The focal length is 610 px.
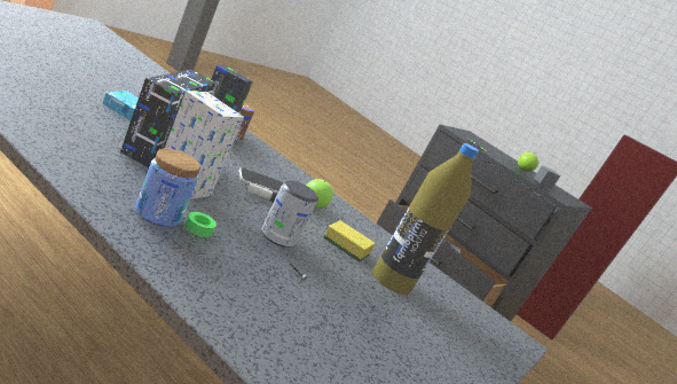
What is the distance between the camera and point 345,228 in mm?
1287

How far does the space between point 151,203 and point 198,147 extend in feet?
0.593

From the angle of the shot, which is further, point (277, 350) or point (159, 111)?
point (159, 111)

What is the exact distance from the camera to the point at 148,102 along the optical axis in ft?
3.772

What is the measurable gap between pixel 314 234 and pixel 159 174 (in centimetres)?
40.0

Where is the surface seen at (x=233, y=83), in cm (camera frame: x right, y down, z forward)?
(-25.3, -26.1, 145.6)

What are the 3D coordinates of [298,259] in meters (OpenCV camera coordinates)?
(-0.075, 0.127, 1.135)

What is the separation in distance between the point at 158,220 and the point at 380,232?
611mm

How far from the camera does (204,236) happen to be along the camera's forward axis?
1.046 metres

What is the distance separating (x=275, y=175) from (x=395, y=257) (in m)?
0.420

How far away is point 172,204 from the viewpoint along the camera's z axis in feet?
3.254

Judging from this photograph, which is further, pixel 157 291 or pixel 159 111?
pixel 159 111

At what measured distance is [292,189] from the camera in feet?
3.684

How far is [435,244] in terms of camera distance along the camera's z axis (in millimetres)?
1174

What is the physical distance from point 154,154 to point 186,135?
9.0 centimetres

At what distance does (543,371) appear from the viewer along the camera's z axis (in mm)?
2663

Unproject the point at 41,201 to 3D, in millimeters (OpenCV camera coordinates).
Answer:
(-1027, 31, 2038)

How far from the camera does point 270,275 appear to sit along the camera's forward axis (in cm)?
103.5

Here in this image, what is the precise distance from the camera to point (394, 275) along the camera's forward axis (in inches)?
46.88

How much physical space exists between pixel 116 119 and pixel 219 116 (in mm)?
360
